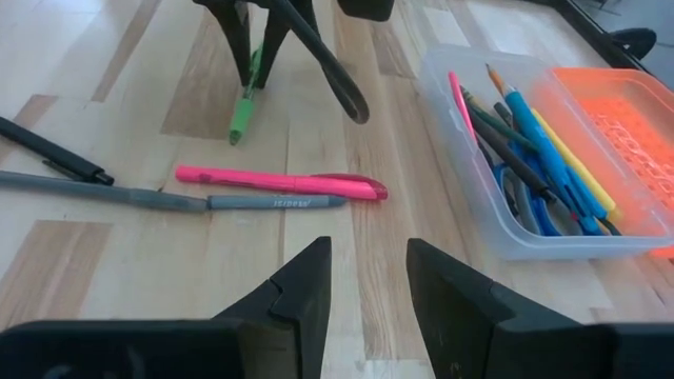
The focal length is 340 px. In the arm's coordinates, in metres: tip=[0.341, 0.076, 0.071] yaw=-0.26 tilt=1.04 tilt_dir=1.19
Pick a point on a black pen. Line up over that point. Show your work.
Black pen: pixel (53, 153)
Going straight down, the gripper lands at: (321, 331)
Error right in the picture ≈ -0.167 m
Error up in the picture ≈ 0.089 m
Picture right, in the arm's axes = (cos(yaw), sin(yaw)) = (cos(-0.26), sin(-0.26)) = (0.966, -0.257)
Picture up, in the arm's axes = (-sin(yaw), cos(yaw)) = (0.257, 0.966)
Move = error right · picture right + error up · picture up = -0.167 · (0.966, -0.257) + 0.089 · (0.257, 0.966) = (-0.138, 0.129) m
New position = tip + move = (0.341, 0.076) + (-0.138, 0.129) = (0.203, 0.205) m
Length of the move = √((-0.138)² + 0.129²) = 0.189 m
Lined up already (within 0.02 m)? 0.189 ≥ 0.02, so no
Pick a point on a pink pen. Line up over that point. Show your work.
Pink pen: pixel (280, 181)
Going straight down, the gripper lands at: (321, 331)
Error right in the picture ≈ -0.031 m
Error up in the picture ≈ 0.091 m
Picture right, in the arm's axes = (cos(yaw), sin(yaw)) = (cos(-0.26), sin(-0.26)) = (0.966, -0.257)
Picture up, in the arm's axes = (-sin(yaw), cos(yaw)) = (0.257, 0.966)
Move = error right · picture right + error up · picture up = -0.031 · (0.966, -0.257) + 0.091 · (0.257, 0.966) = (-0.007, 0.096) m
New position = tip + move = (0.341, 0.076) + (-0.007, 0.096) = (0.334, 0.172) m
Length of the move = √((-0.007)² + 0.096²) = 0.096 m
Lined up already (within 0.02 m)? 0.096 ≥ 0.02, so no
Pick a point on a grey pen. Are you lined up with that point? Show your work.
Grey pen: pixel (158, 195)
Going straight down, the gripper lands at: (321, 331)
Error right in the picture ≈ -0.100 m
Error up in the picture ≈ 0.070 m
Picture right, in the arm's axes = (cos(yaw), sin(yaw)) = (cos(-0.26), sin(-0.26)) = (0.966, -0.257)
Picture up, in the arm's axes = (-sin(yaw), cos(yaw)) = (0.257, 0.966)
Move = error right · picture right + error up · picture up = -0.100 · (0.966, -0.257) + 0.070 · (0.257, 0.966) = (-0.079, 0.093) m
New position = tip + move = (0.341, 0.076) + (-0.079, 0.093) = (0.262, 0.169) m
Length of the move = √((-0.079)² + 0.093²) = 0.122 m
Lined up (within 0.02 m)? 0.122 ≥ 0.02, so no
